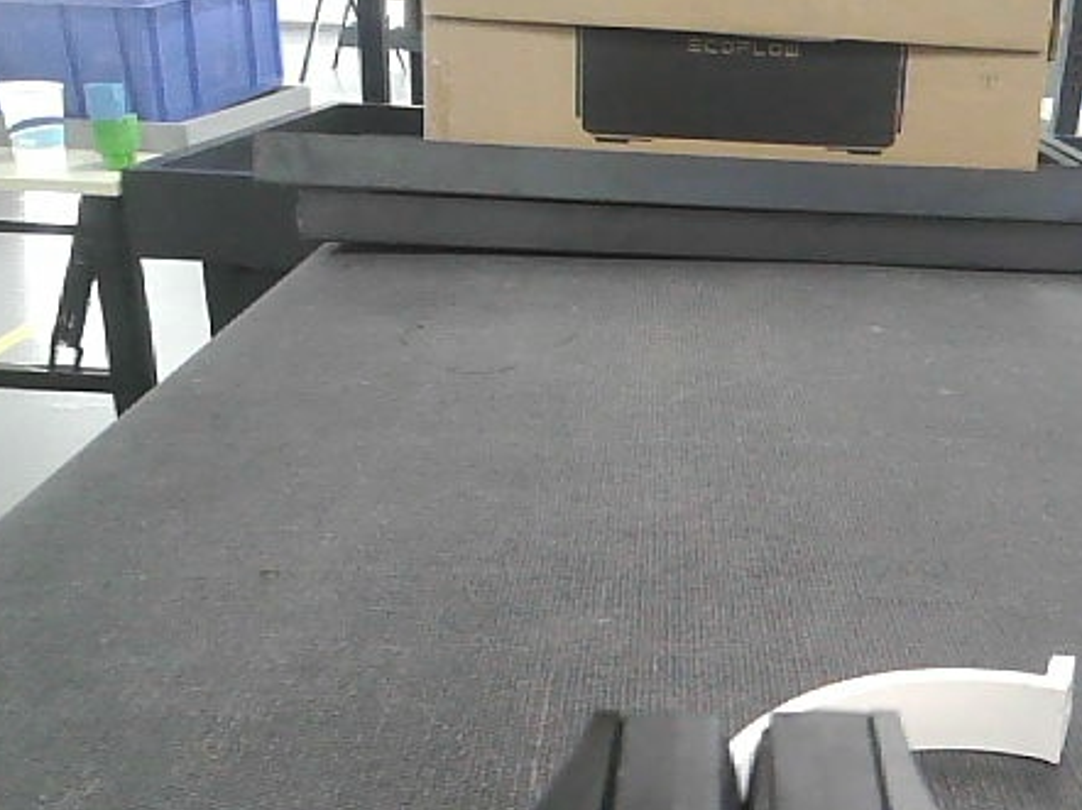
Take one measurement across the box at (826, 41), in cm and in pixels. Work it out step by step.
Physical span ~ 45.6 cm
Edges: (424, 41), (1048, 41)
Span in pixels = 1048 - 424 = 624 px
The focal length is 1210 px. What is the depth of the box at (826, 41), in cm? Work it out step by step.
Depth = focal length * physical span / span in pixels = 1210 * 45.6 / 624 = 88.4 cm
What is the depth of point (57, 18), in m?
1.33
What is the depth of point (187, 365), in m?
0.68
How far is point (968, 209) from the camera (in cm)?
89.5
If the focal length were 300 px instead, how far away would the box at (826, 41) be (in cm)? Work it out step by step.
Depth = focal length * physical span / span in pixels = 300 * 45.6 / 624 = 21.9 cm
